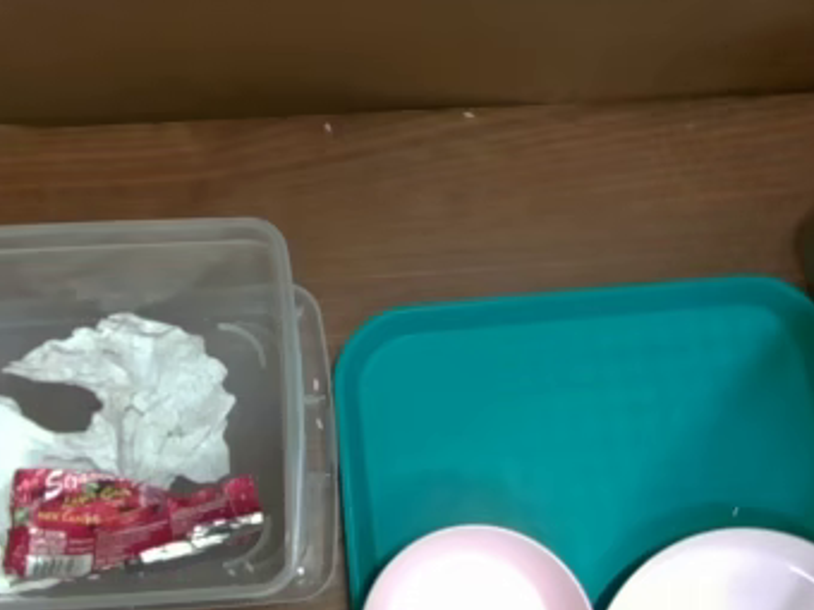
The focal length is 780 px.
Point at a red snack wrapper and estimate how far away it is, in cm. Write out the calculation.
Location: (96, 522)
Opposite edges: (13, 523), (262, 523)
Size in pixels = 262 − 13 = 249 px
True size ≈ 13.3 cm
Depth = focal length × true size / size in pixels = 780 × 13.3 / 249 = 41.7 cm
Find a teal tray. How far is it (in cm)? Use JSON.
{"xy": [614, 422], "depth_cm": 46.5}
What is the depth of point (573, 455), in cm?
46.0
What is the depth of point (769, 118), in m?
0.52
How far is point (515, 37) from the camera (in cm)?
46.4
